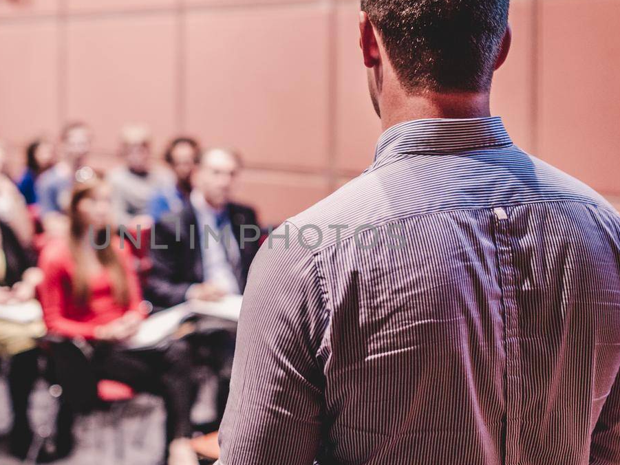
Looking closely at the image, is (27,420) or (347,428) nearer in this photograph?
(347,428)

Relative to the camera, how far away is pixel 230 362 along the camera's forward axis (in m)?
4.18

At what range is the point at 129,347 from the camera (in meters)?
3.69

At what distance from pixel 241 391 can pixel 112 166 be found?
19.6ft

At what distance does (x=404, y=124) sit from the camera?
100 centimetres

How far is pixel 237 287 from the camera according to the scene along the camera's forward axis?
4621mm

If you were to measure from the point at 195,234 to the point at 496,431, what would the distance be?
3.67 metres

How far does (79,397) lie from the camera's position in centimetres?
351

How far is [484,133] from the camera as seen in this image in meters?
1.02

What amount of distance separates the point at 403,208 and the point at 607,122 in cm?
334

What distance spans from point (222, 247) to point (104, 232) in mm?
802

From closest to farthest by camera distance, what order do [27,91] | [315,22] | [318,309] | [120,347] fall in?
[318,309]
[120,347]
[315,22]
[27,91]

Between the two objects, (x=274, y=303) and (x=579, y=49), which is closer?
(x=274, y=303)

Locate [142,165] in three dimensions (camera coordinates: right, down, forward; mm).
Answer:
(-1129, -453, 5965)

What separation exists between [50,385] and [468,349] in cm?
338

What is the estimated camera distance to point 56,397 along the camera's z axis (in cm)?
403

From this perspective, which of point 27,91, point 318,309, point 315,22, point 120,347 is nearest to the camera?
point 318,309

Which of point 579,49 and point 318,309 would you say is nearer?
point 318,309

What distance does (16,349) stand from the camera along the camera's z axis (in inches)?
156

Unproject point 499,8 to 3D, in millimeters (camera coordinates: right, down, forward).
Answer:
(205, -244, 989)

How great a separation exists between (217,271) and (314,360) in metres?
3.73

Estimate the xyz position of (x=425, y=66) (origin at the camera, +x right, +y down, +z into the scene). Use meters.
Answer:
(0.12, -0.18, 0.97)

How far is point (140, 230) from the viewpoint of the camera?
5.09 metres
